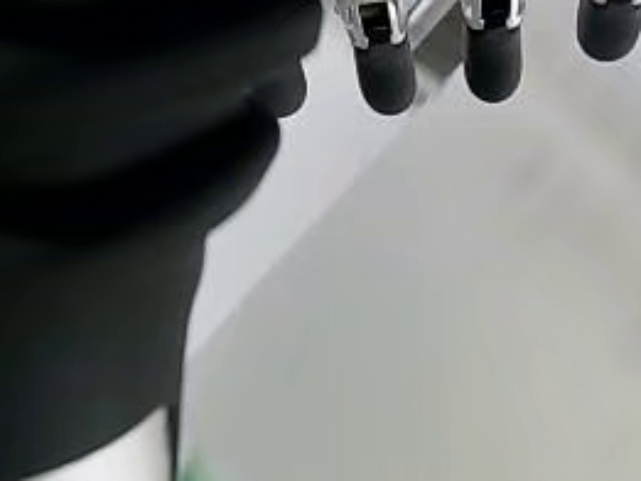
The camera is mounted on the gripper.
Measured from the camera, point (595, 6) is 0.16 m away.
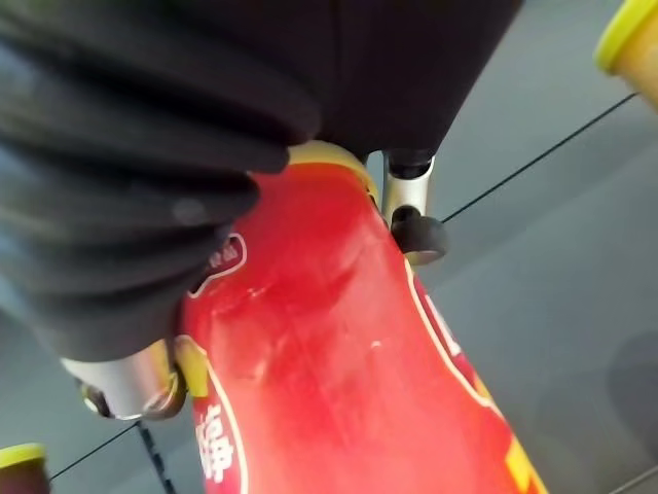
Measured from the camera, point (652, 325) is 0.21 m away.
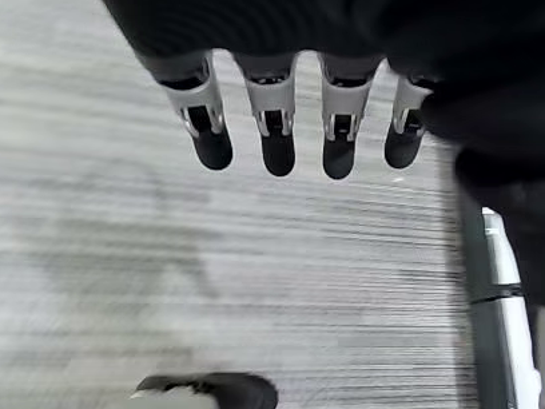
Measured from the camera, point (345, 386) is 0.58 m away.
